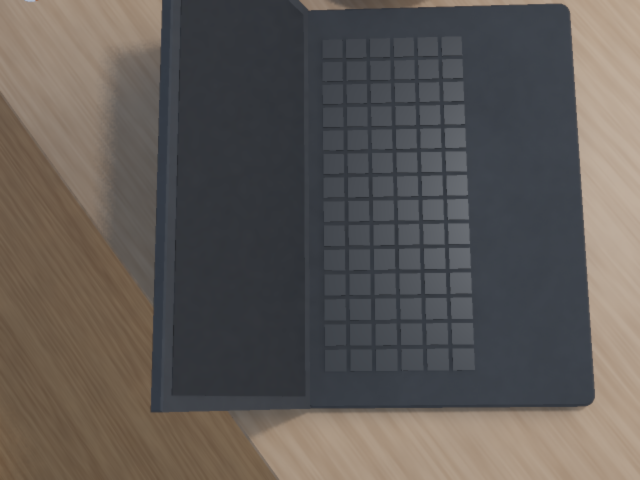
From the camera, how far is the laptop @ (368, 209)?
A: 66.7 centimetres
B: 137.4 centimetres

A: 66.7 centimetres

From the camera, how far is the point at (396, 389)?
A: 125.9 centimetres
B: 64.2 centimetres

B: 64.2 centimetres

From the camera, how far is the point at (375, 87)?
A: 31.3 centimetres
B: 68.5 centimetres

B: 68.5 centimetres

